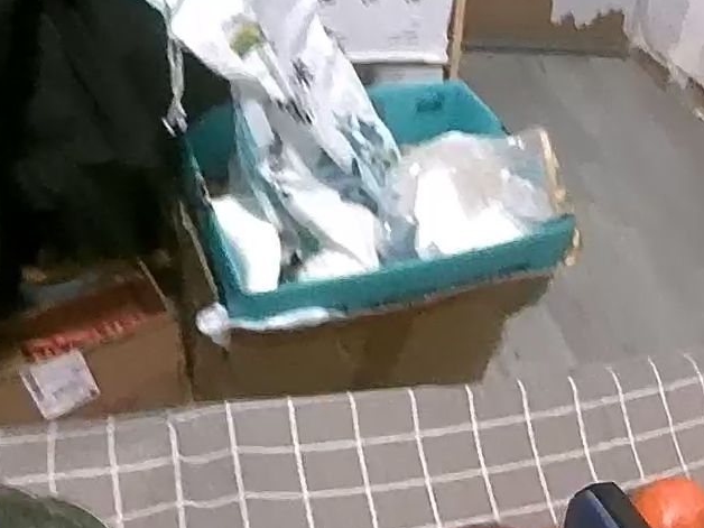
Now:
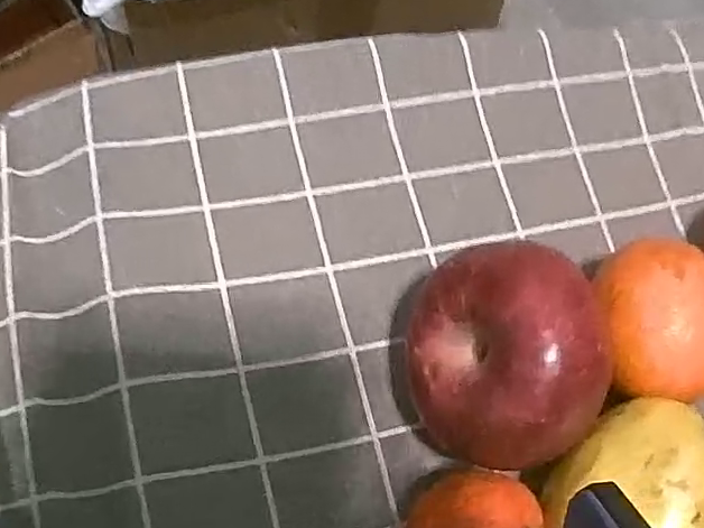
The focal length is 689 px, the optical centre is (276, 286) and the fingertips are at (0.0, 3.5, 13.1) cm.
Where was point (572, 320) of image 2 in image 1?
out of view
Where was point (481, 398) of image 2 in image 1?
out of view
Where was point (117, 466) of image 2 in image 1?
out of view
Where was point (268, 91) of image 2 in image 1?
[345, 422]
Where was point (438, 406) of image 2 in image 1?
out of view
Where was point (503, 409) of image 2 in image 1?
out of view
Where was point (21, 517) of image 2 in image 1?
out of view
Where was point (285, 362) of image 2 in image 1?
out of view
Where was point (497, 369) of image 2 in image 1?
out of view
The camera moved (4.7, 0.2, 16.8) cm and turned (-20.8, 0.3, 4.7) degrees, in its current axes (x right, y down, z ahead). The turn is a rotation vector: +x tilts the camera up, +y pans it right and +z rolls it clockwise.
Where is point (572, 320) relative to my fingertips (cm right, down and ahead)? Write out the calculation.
Match in image 1: out of view, so can't triangulate
Estimated depth ≈ 18.5 cm
Right of the camera ≈ 8.5 cm
Down from the camera ≈ 1.0 cm
Offset = (right, down, depth) - fingertips = (8.5, 1.0, 18.5) - (0.0, 3.5, 13.1) = (8.5, -2.5, 5.4) cm
Between the fingers? no
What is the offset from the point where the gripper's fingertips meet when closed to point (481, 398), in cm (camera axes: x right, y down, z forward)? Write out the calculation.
Match in image 1: out of view, so can't triangulate
Estimated depth ≈ 19.0 cm
Right of the camera ≈ 5.9 cm
Down from the camera ≈ 3.2 cm
Offset = (right, down, depth) - fingertips = (5.9, 3.2, 19.0) - (0.0, 3.5, 13.1) = (5.9, -0.3, 5.9) cm
Between the fingers? no
